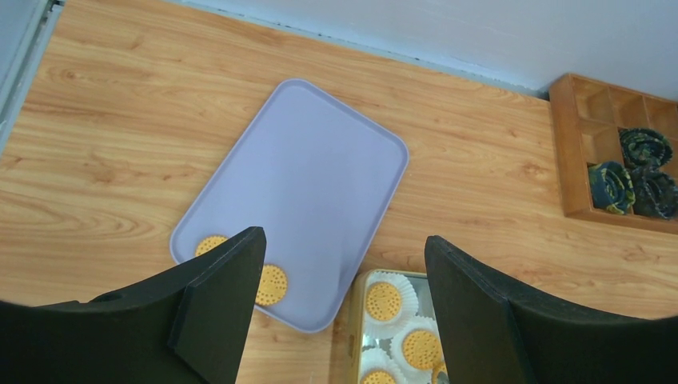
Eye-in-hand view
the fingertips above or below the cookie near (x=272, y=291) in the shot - above
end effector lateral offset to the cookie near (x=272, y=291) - left: 8.9 centimetres
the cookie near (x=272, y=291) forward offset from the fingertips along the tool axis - 9.5 centimetres
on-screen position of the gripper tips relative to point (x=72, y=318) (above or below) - above
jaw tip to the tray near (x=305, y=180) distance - 33.3 centimetres
